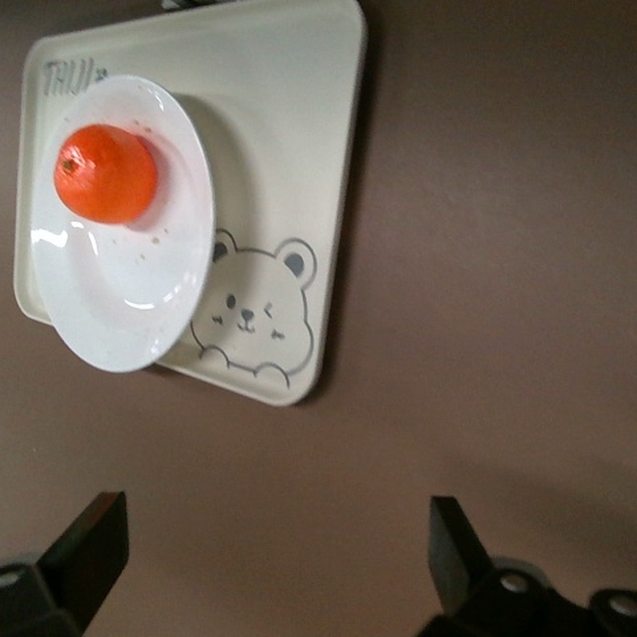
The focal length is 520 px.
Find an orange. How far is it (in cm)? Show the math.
Pixel: (104, 174)
Edge pixels: (93, 221), (119, 129)
Apparent size = √((119 - 93)² + (221 - 129)²) = 96 px
True size ≈ 7.2 cm
Distance = focal length · true size / apparent size = 520 · 7.2 / 96 = 39.0 cm
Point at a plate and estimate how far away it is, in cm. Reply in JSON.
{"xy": [134, 312], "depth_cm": 44.0}
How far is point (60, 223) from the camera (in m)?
0.473
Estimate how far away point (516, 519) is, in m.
0.278
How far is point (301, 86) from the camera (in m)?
0.338
